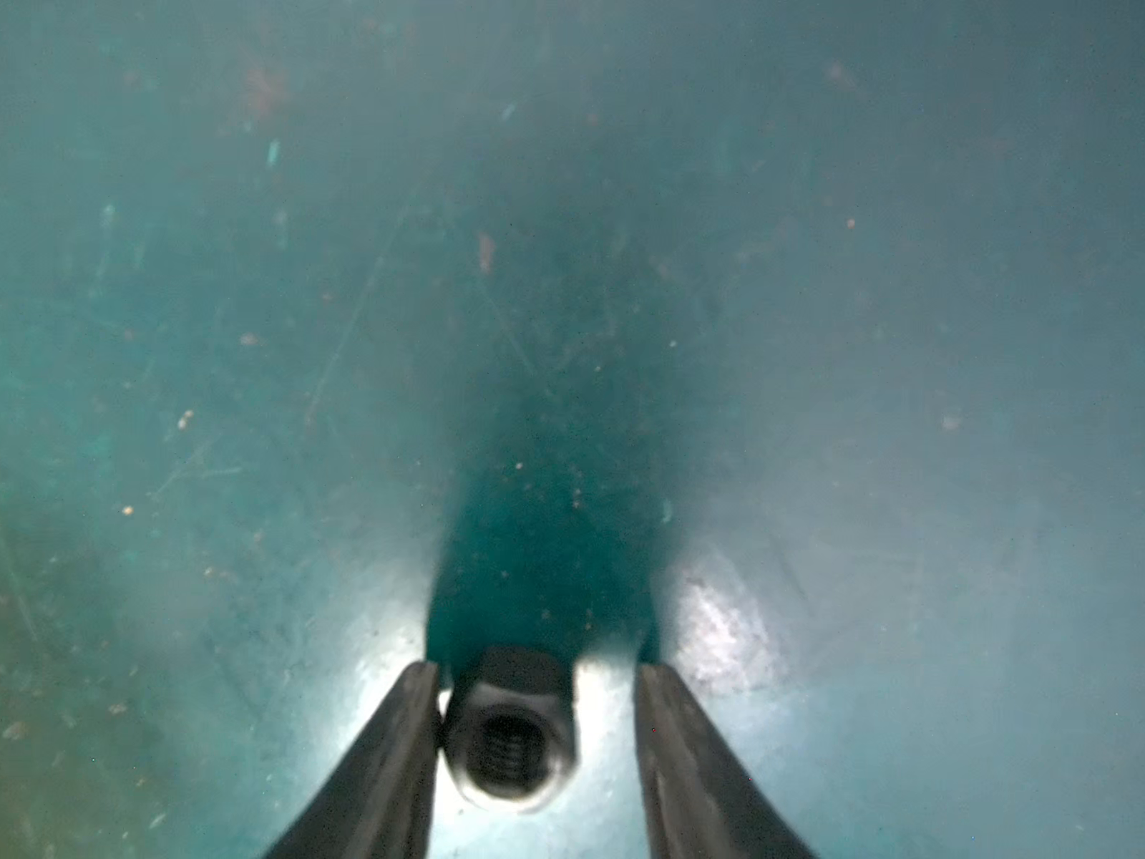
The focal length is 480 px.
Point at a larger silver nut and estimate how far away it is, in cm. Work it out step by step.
Position in the image: (509, 717)
Opposite edges: (444, 729), (575, 729)
Span in pixels = 575 - 444 = 131 px
Physical span ≈ 2.4 cm
Distance = focal length × physical span / span in pixels = 480 × 2.4 / 131 = 8.8 cm
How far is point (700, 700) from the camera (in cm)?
9.6
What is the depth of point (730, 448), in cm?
8.7
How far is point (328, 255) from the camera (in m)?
0.085
